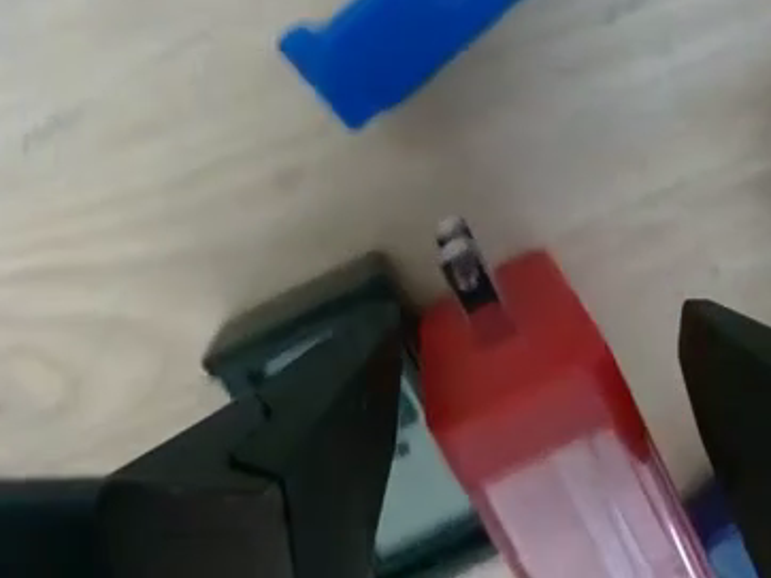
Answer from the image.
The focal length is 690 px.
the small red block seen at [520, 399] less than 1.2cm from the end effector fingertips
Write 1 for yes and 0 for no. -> 0
